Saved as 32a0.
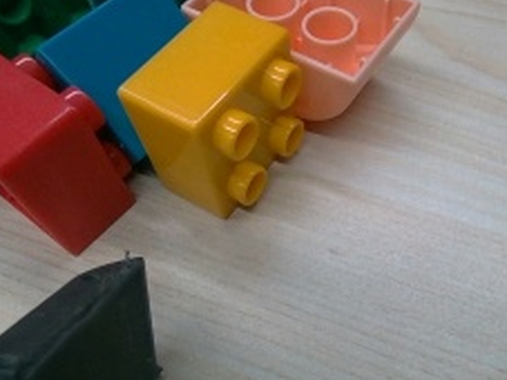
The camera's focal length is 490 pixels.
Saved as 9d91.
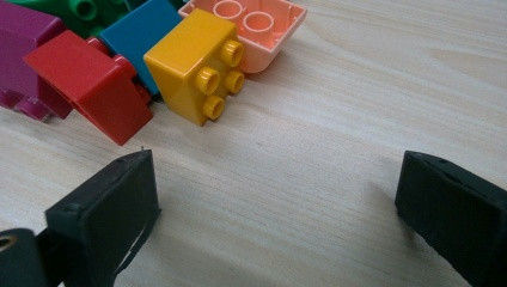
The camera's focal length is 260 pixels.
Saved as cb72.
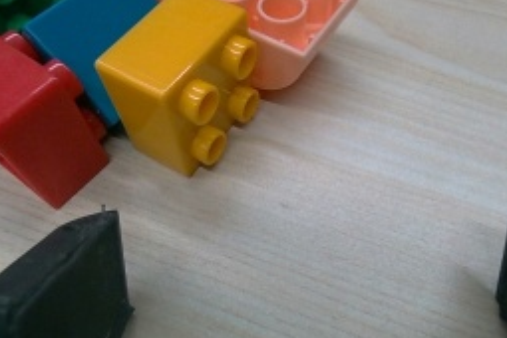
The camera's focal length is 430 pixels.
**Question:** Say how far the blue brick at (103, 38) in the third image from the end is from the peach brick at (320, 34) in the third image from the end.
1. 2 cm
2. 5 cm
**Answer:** 2

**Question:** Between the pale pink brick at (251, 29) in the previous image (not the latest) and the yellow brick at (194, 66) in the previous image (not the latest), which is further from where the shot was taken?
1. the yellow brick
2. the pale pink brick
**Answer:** 2

